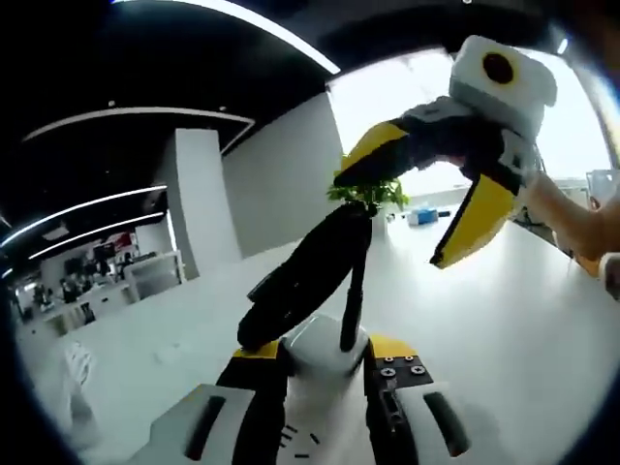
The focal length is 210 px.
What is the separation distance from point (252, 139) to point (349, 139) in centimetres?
169.4

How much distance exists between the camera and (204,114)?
205.7cm

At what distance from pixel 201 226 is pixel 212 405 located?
2.761m

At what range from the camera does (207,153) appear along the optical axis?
2.440 m

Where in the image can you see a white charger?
(315,366)

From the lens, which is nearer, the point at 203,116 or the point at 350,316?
the point at 350,316

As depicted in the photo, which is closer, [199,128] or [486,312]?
[486,312]

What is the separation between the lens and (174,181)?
217.4cm

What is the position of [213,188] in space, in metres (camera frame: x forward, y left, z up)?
(2.522, 1.476, 0.779)

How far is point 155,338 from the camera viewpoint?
0.254 m

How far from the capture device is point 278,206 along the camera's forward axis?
2.967 meters

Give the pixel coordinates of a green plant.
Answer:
[373, 194]

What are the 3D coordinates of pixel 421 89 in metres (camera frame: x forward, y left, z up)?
(1.601, -1.154, 1.740)

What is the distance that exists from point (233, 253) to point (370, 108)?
2.608 metres

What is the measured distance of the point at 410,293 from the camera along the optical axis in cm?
27.3

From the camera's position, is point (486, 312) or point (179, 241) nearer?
point (486, 312)

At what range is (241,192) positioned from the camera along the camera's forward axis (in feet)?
10.900

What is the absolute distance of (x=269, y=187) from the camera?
9.759 ft

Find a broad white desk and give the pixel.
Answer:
(504, 329)

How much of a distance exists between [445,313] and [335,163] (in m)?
2.424
